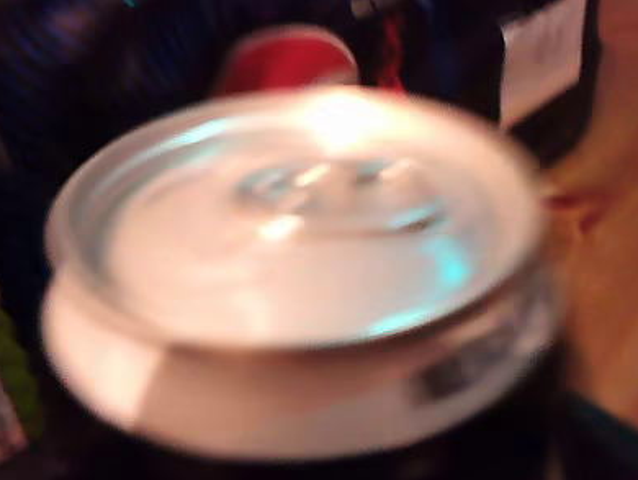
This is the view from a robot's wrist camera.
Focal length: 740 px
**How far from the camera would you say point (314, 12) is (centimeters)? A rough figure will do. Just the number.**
18

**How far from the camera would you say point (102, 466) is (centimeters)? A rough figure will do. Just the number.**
11

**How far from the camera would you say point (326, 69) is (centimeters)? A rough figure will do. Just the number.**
19

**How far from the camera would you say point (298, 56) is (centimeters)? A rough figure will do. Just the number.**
18

